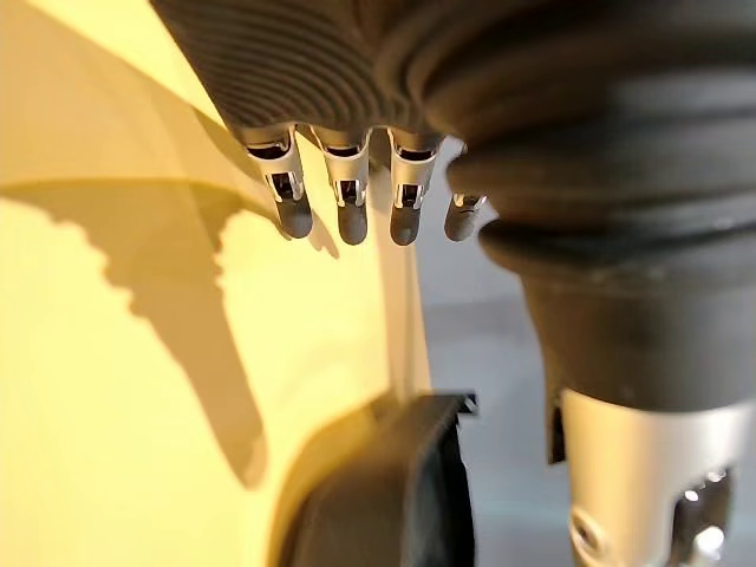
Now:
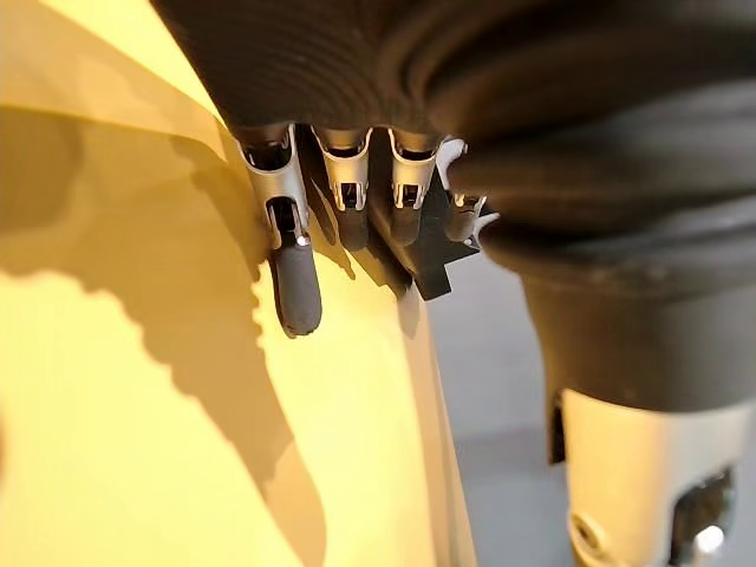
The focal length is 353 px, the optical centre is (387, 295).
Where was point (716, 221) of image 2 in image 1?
on the gripper
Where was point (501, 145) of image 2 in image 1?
on the gripper
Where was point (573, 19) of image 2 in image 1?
on the gripper
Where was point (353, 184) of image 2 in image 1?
on the gripper
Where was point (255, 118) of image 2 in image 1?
on the gripper
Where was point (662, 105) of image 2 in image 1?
on the gripper
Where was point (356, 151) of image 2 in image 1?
on the gripper
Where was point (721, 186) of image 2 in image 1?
on the gripper
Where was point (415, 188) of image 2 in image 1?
on the gripper
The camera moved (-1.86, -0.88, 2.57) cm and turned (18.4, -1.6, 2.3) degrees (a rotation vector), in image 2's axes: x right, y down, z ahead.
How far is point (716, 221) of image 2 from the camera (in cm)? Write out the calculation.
Match in image 1: it moves with the camera, so can't triangulate
Estimated depth: about 4.4 cm
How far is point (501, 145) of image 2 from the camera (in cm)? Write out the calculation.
Match in image 1: it moves with the camera, so can't triangulate
Estimated depth: about 5.2 cm
